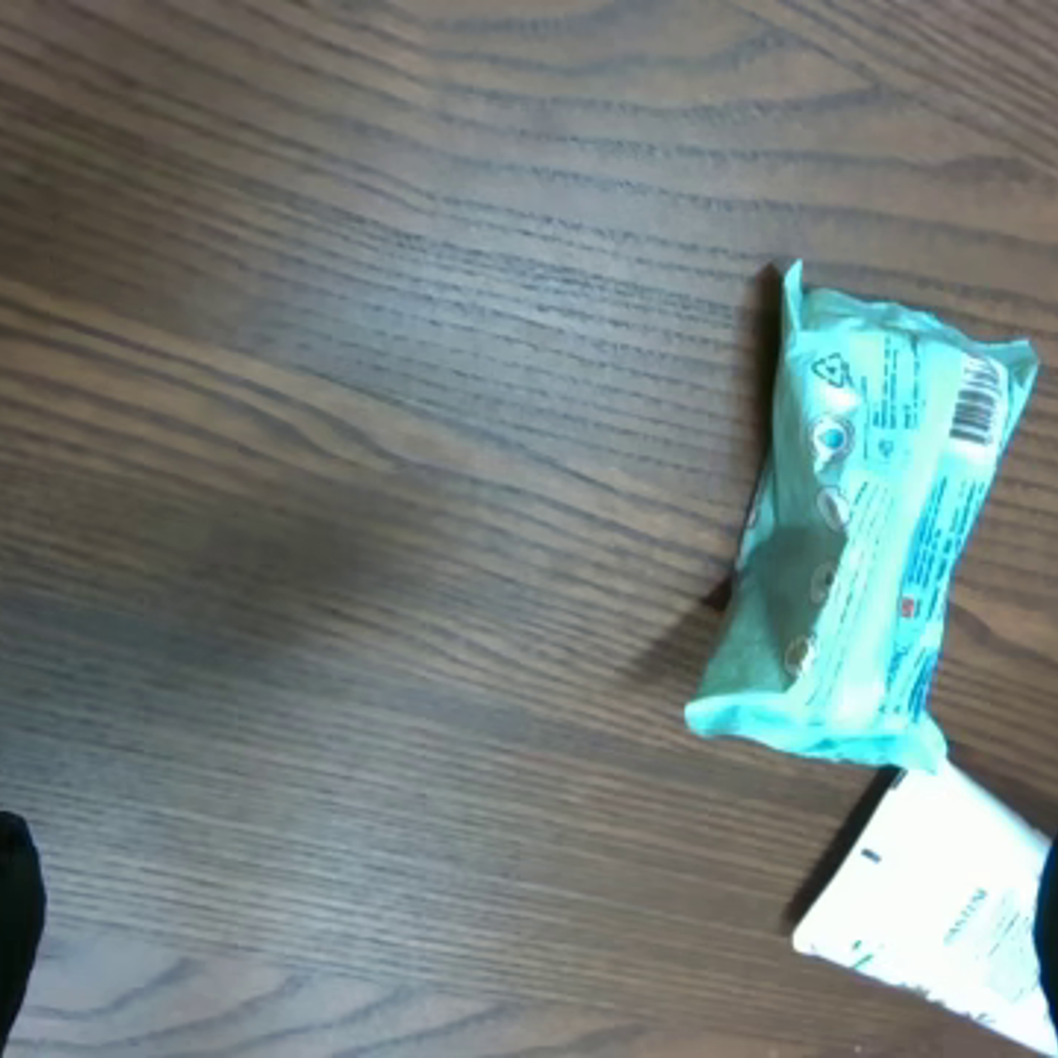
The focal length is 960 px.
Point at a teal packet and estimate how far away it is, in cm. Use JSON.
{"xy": [903, 395], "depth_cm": 24.1}
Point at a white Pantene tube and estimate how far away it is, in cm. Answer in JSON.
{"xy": [921, 915], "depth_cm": 31.4}
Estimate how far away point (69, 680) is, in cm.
23.7
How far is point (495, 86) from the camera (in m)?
0.229
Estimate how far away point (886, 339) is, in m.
0.245
